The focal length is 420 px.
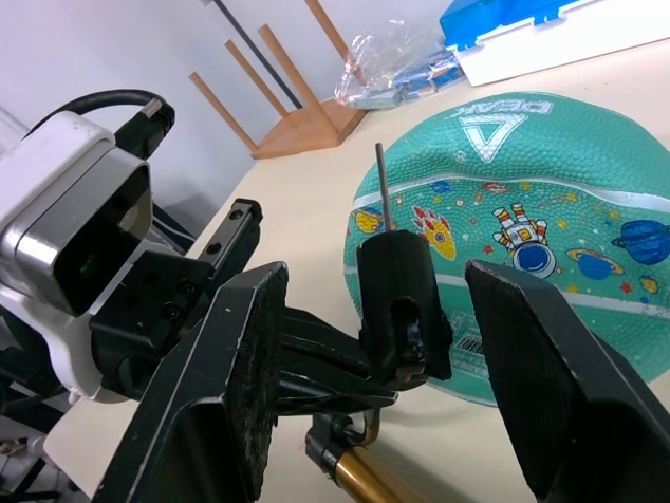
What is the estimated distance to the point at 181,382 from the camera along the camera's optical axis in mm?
62

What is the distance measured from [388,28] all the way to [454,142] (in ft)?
1.769

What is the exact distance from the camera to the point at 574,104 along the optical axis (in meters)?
0.183

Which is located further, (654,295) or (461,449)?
(461,449)

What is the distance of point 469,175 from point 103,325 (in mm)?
170

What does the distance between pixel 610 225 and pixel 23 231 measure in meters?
0.206

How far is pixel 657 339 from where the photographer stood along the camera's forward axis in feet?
0.525

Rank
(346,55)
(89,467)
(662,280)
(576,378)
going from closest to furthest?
(576,378)
(662,280)
(89,467)
(346,55)

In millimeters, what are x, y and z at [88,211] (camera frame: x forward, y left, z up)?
(112, 68, 11)

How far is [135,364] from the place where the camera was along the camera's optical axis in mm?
146

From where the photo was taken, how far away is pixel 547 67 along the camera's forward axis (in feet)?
1.481

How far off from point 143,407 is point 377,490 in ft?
0.749

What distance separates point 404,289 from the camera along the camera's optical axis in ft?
0.307

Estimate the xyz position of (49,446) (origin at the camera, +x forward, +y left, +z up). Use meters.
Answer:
(0.605, 0.427, -0.292)

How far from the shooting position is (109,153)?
12.3cm

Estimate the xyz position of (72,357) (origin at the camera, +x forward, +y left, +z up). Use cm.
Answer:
(14.7, 9.5, -3.8)

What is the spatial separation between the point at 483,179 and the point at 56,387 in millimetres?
206

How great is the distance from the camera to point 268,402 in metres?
0.086

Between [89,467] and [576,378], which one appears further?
[89,467]

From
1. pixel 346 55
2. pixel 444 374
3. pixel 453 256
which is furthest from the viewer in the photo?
pixel 346 55

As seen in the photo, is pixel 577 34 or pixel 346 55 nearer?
pixel 577 34

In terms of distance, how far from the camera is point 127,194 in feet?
0.411

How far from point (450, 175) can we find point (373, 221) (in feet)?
0.161
